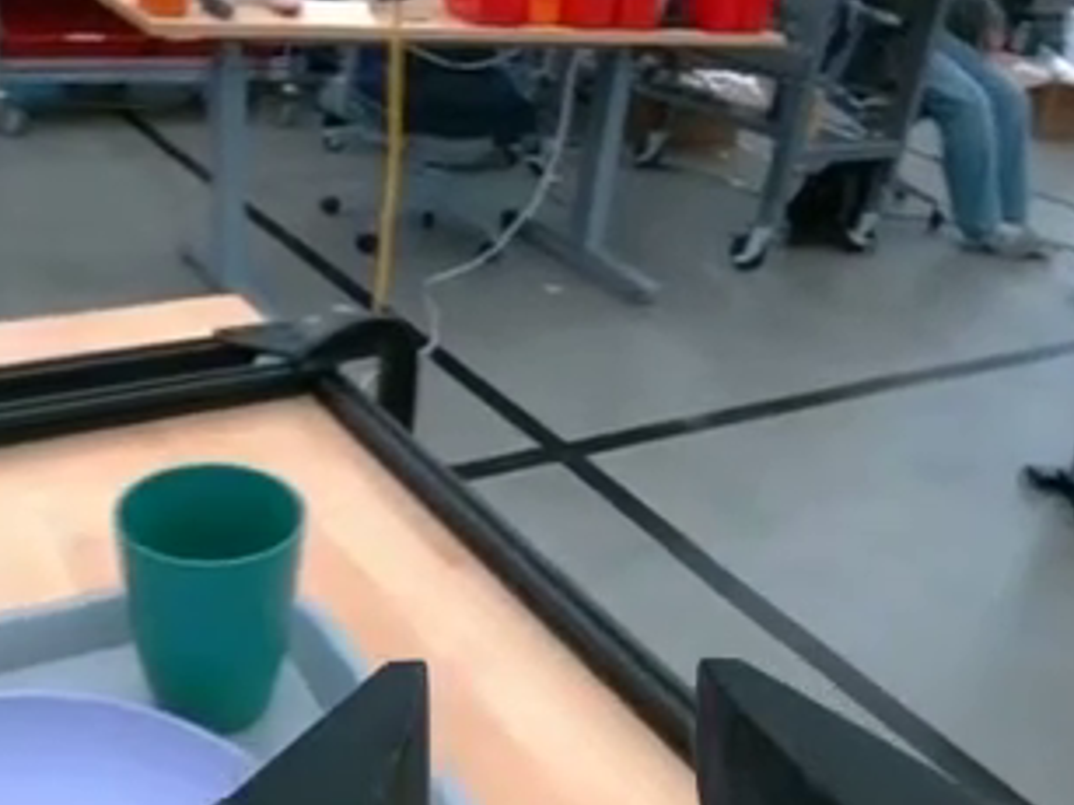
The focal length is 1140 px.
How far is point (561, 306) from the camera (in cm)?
323.7
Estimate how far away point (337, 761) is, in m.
0.081
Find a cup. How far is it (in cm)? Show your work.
Position in the image: (208, 589)
Endpoints: (127, 598), (292, 598)
Apparent size = 292 − 127 = 165 px
Actual size ≈ 6.7 cm
Depth = focal length × actual size ÷ apparent size = 1140 × 6.7 ÷ 165 = 46.3 cm
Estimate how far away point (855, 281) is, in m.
3.667
